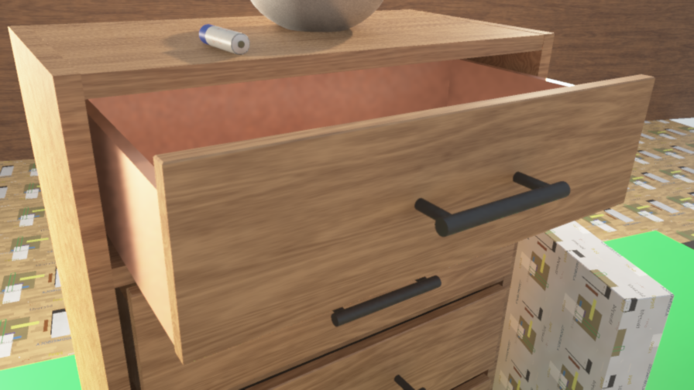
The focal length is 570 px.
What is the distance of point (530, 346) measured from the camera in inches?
27.46

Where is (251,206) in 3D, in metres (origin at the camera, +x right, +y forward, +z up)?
(-0.046, 0.273, -0.005)

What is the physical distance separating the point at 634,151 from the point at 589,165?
0.199 feet

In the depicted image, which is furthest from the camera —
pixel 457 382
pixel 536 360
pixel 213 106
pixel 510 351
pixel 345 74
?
pixel 510 351

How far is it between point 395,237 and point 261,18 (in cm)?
32.2

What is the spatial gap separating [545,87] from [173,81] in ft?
1.094

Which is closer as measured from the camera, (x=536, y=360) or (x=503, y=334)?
(x=536, y=360)

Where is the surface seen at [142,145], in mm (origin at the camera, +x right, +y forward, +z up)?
(-162, 450, 39)

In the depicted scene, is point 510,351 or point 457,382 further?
point 510,351

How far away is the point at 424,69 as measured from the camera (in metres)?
0.588

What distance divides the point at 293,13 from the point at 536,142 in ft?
0.723

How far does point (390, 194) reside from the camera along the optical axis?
1.062 ft

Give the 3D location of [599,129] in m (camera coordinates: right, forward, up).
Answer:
(0.189, 0.424, 0.049)

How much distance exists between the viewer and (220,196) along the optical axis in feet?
0.859

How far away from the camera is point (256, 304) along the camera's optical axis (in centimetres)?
29.7

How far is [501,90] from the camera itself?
0.559 m

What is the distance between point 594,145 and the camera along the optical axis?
42.7cm

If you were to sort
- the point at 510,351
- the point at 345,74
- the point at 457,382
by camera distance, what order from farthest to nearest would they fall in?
1. the point at 510,351
2. the point at 457,382
3. the point at 345,74

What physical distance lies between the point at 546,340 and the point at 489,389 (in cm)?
10.0

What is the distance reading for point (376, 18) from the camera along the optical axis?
60.1 centimetres

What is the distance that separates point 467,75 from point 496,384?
1.464ft

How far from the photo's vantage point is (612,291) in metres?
0.545

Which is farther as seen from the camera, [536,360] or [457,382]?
[536,360]
